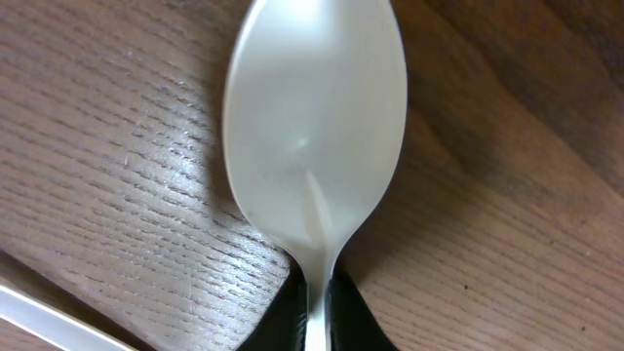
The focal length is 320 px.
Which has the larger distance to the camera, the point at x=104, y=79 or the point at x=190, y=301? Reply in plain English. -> The point at x=190, y=301 is deeper.
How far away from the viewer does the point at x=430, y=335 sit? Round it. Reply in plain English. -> Around 11 cm.
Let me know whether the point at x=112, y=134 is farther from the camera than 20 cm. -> Nope.
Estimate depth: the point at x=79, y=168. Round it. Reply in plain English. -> Around 8 cm.
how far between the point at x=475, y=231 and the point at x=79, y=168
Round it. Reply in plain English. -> Approximately 11 cm.
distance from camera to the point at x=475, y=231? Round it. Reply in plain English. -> Roughly 9 cm.
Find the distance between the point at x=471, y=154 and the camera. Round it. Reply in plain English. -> 8 cm, roughly.
